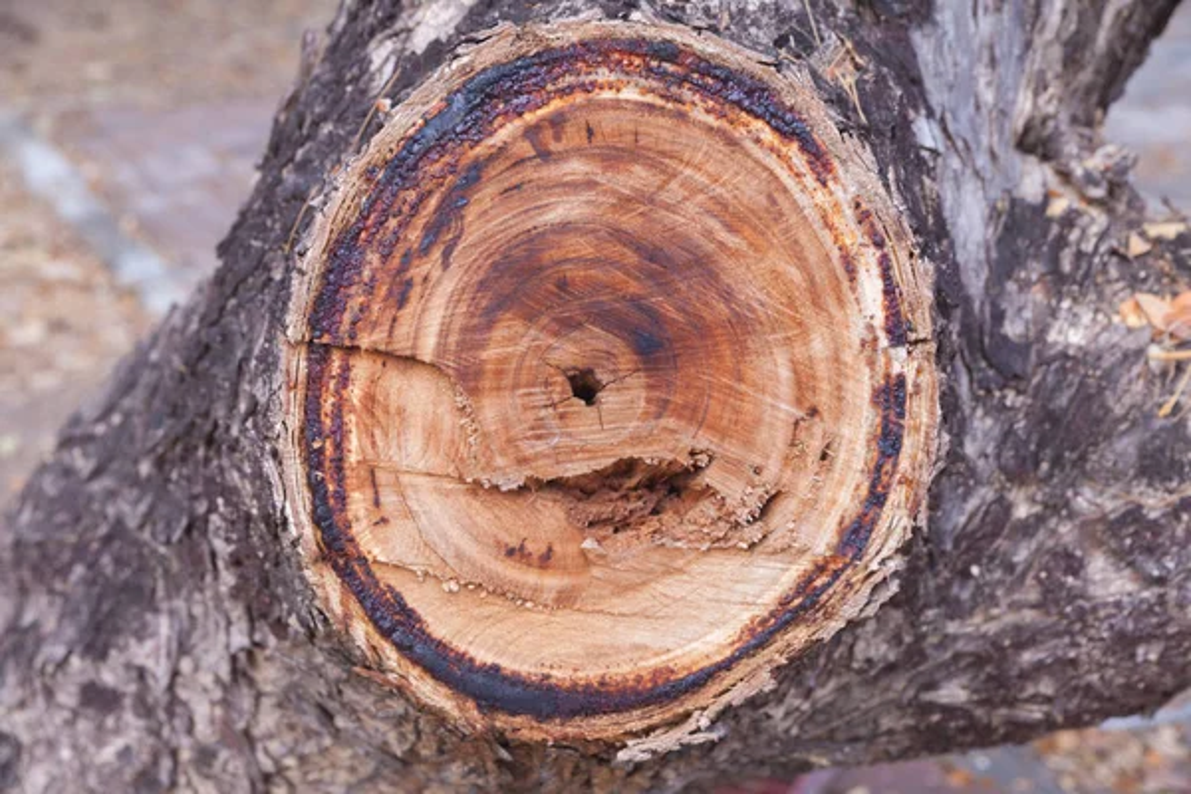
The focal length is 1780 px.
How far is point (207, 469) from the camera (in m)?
0.642
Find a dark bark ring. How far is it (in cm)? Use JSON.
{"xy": [602, 382], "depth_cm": 54.1}
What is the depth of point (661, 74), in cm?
51.9
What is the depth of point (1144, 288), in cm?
64.4
